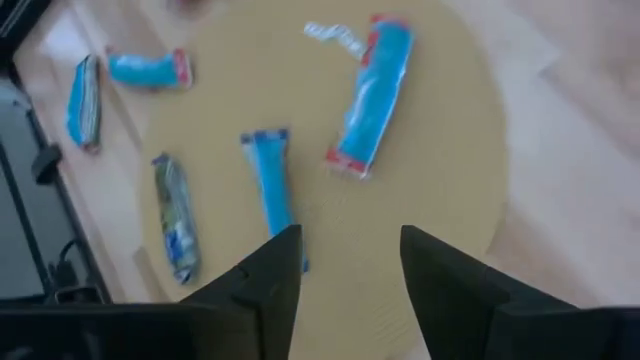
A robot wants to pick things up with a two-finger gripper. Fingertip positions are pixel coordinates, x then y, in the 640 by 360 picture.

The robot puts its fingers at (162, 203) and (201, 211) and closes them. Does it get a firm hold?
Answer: Yes

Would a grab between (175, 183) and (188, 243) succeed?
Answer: No

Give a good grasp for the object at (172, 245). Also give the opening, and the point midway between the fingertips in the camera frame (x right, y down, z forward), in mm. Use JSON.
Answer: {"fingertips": [[158, 217], [206, 208]], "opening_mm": 66, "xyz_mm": [-146, 32, 339]}

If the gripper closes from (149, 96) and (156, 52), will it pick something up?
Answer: Yes

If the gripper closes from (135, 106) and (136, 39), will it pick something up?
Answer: Yes

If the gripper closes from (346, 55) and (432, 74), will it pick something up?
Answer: Yes

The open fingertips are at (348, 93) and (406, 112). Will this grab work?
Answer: Yes

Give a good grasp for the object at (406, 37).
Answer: [[345, 95], [410, 110]]

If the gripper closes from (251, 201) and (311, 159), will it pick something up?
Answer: Yes

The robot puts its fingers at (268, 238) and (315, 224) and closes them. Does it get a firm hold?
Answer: No

